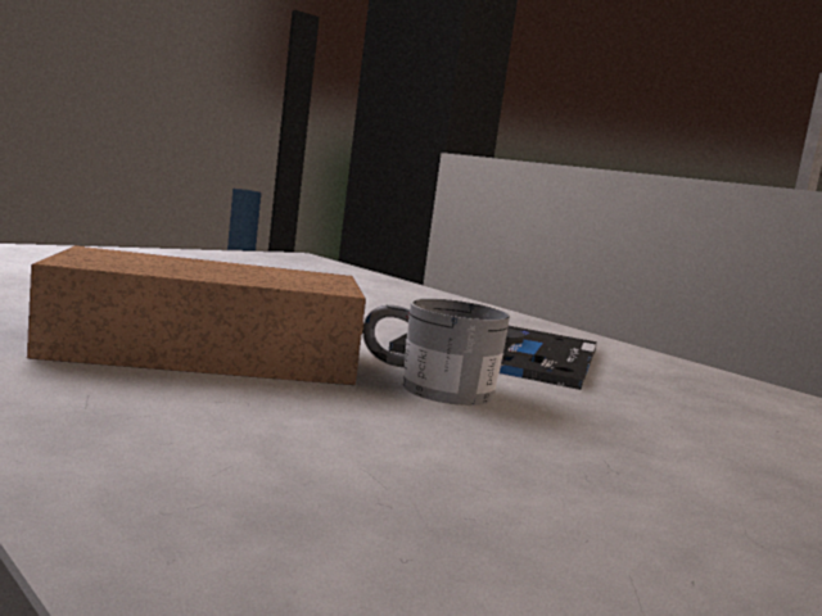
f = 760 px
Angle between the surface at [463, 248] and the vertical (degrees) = 0
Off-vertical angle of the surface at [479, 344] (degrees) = 2
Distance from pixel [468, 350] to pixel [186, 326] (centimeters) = 19.8
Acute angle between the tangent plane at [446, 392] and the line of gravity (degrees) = 3
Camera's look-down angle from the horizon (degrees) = 10
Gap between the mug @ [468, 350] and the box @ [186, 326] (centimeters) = 0.4
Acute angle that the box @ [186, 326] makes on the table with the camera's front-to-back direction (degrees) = 79
